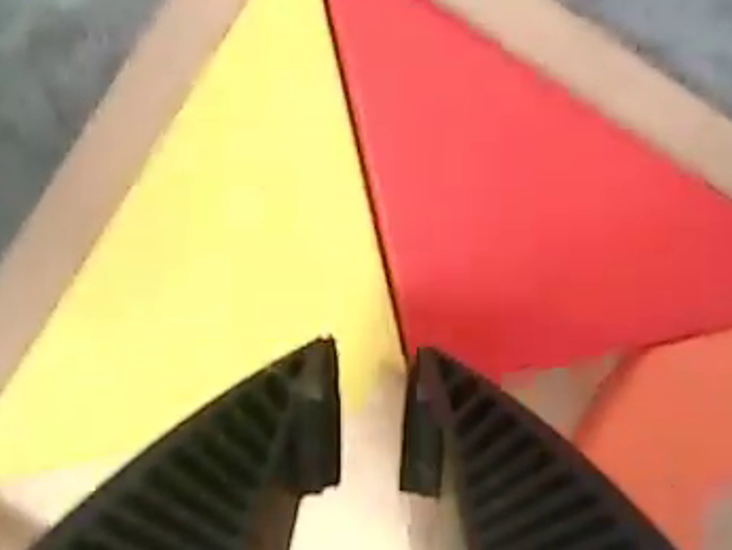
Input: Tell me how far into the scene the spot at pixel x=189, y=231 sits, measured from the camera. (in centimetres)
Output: ~13.8 cm
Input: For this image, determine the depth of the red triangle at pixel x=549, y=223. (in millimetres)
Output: ~137 mm
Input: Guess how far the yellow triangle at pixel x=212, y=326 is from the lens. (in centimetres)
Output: ~14.0 cm
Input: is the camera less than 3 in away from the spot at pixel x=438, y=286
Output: no
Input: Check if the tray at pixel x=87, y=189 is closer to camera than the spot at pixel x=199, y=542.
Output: no
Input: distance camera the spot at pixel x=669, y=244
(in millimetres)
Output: ~137 mm
